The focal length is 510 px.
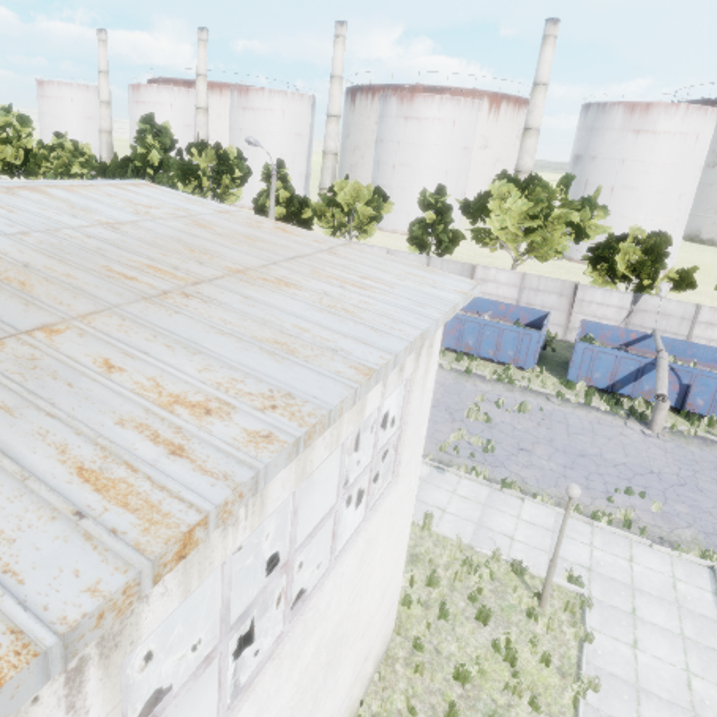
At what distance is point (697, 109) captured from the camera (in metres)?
49.8

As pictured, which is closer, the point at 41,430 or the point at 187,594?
the point at 41,430

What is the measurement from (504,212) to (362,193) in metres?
10.8

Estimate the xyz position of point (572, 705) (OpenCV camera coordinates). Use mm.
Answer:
(4224, 6831, 11294)

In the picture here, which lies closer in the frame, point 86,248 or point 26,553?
point 26,553

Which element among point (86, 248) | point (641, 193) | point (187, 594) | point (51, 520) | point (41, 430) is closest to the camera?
point (51, 520)

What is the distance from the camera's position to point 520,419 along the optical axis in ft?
72.7

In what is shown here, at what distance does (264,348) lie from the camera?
5.08 meters

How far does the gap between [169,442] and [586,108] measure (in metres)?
64.7

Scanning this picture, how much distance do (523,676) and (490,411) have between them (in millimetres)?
10787

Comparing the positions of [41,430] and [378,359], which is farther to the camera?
[378,359]

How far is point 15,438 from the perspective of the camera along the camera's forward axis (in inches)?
126

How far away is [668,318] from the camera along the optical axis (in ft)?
97.0

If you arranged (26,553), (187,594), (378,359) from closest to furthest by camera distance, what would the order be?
(26,553)
(187,594)
(378,359)

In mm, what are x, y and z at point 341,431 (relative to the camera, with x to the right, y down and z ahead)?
(-206, 799, 5858)

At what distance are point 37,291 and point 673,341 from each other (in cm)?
2965

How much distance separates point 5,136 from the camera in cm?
5226

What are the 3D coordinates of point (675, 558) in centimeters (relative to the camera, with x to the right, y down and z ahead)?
(886, 550, 1563)

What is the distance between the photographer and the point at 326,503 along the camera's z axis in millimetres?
11403

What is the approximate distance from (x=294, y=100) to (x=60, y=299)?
2908 inches

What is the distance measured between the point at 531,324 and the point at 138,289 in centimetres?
2750

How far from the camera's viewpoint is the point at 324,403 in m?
4.39

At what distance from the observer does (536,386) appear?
25431 millimetres
